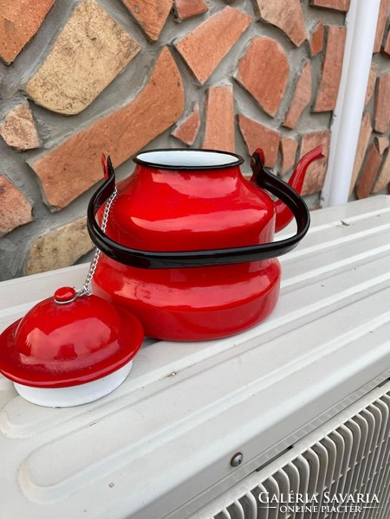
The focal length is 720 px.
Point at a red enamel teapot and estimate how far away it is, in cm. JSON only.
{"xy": [195, 240], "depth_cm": 69.9}
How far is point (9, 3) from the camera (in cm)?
81.9
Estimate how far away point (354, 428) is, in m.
0.71
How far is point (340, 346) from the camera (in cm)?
73.8
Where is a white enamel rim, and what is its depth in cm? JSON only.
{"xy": [74, 391], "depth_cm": 64.4}
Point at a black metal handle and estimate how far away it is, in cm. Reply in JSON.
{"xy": [201, 254], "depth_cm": 66.9}
